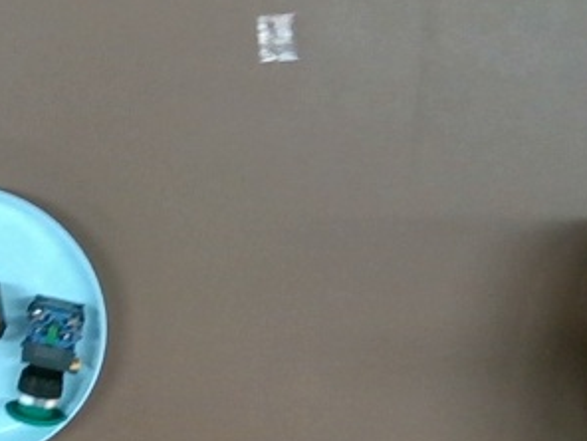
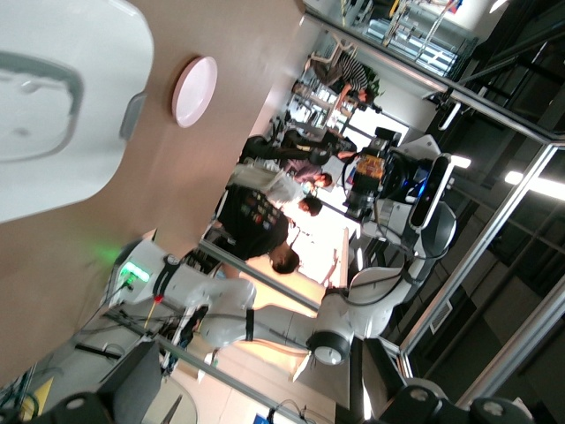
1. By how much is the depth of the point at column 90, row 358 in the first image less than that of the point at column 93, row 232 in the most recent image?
11.7 in
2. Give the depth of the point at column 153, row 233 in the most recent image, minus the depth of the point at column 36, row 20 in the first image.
25.9 in
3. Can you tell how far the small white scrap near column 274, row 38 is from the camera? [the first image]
19.5 in
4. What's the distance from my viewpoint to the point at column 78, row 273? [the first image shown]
19.1 in
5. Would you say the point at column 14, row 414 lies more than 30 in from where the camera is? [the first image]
no
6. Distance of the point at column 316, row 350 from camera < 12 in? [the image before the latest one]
no
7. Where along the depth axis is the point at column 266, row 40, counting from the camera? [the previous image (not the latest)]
19.5 in
